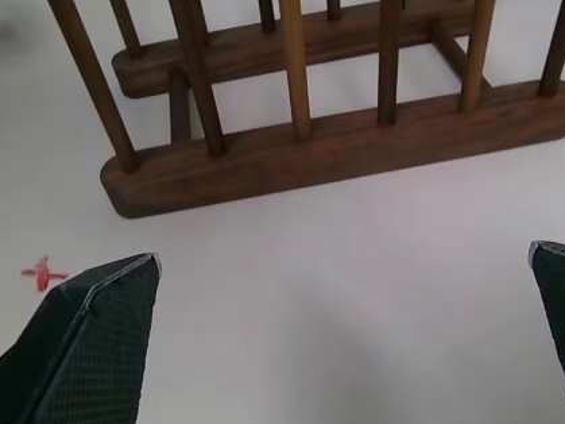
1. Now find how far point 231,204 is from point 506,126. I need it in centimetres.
Close to 12.3 centimetres.
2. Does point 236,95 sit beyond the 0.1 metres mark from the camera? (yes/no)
Yes
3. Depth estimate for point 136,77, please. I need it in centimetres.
Approximately 29.4 centimetres.
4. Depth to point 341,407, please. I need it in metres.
It's 0.165 metres away.
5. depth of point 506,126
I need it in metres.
Roughly 0.227 metres from the viewpoint.
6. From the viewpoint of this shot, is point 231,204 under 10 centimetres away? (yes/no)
No
